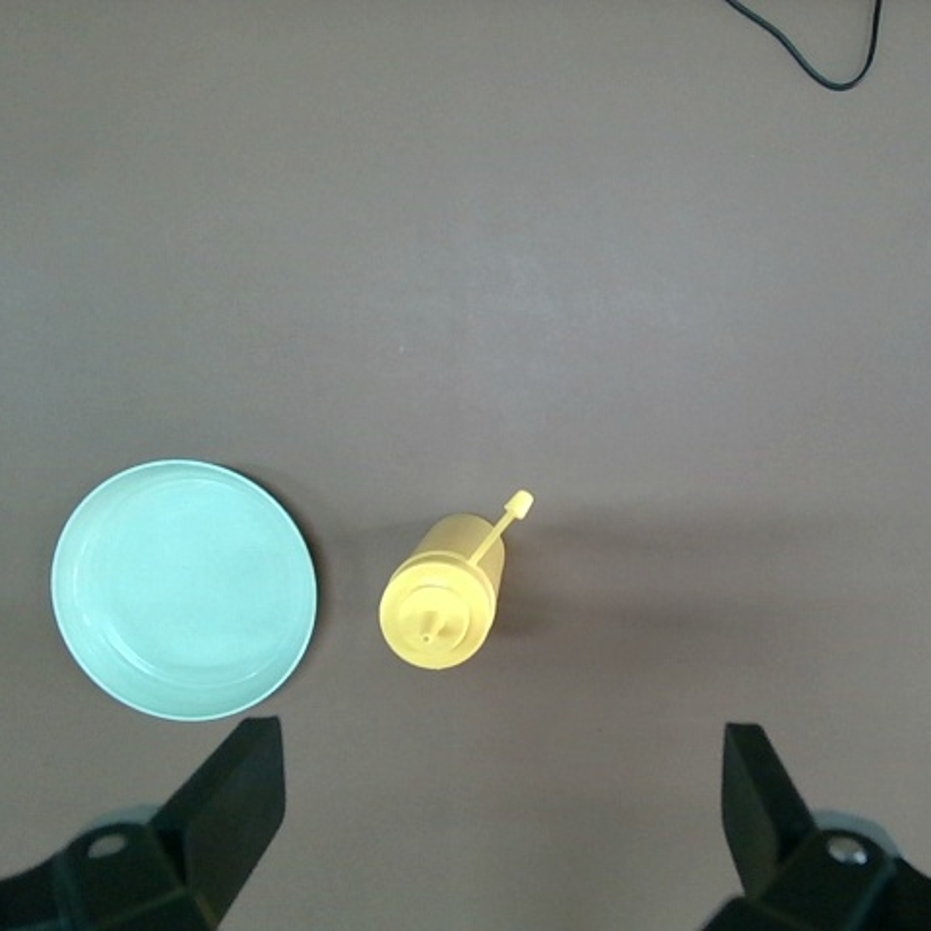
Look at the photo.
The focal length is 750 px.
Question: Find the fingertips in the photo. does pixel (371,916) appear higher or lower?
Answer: Lower.

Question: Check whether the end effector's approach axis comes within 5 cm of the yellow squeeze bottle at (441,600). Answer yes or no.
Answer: No.

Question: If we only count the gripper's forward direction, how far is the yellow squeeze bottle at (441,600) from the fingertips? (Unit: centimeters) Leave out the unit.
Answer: 24.5

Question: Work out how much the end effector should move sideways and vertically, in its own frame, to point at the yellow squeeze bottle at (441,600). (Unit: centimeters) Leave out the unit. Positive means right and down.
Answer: (-5.2, 4.1)

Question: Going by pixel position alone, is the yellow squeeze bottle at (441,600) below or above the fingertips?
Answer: Above.

